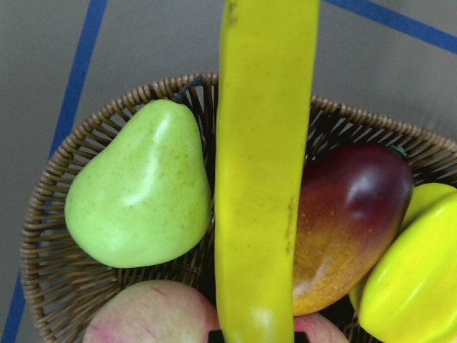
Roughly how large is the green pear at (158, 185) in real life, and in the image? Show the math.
True size ≈ 8.0 cm
Edge pixels: (91, 256), (201, 142)
Apparent size = √((201 − 91)² + (256 − 142)²) = 158 px
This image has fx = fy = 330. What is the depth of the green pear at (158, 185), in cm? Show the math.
Distance = focal length × true size ÷ apparent size = 330 × 8.0 ÷ 158 = 16.7 cm
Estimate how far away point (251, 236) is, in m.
0.15
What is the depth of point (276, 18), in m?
0.13
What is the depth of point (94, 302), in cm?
22.8
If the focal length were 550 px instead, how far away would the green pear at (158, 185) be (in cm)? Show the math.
Distance = focal length × true size ÷ apparent size = 550 × 8.0 ÷ 158 = 27.8 cm
